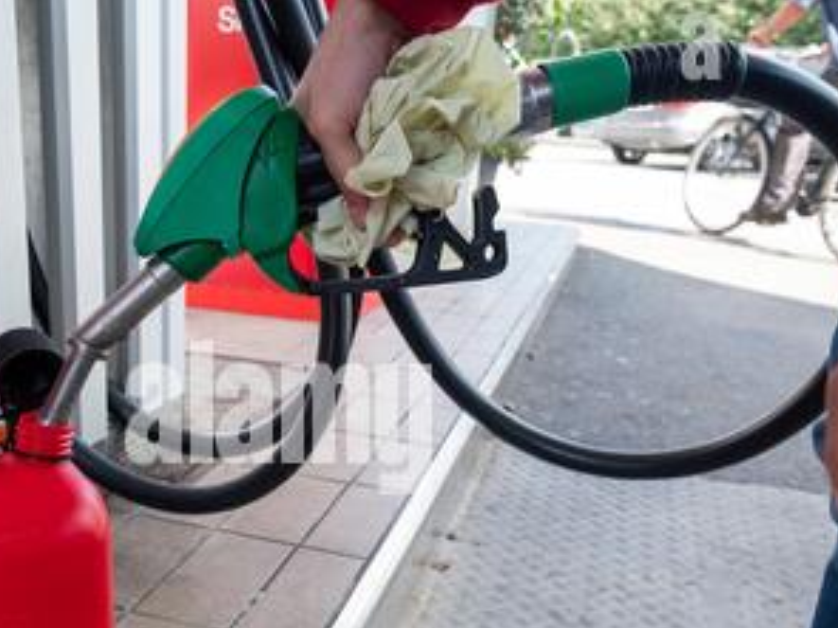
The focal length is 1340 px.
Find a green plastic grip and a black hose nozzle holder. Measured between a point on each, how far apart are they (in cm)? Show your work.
Green plastic grip: pixel (228, 191), depth ≈ 84.4 cm
Black hose nozzle holder: pixel (436, 257), depth ≈ 82.5 cm
Gap in the image plane ≈ 13.5 cm
Depth gap = 84.4 − 82.5 = 1.9 cm
Total distance = √(gap in the image plane² + depth gap²) = √(13.5² + 1.9²) = 13.6 cm
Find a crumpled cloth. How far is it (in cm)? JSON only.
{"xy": [421, 137], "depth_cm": 77.2}
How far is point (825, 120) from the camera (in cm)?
109.5
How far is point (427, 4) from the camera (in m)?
0.778
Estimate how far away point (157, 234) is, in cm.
87.2
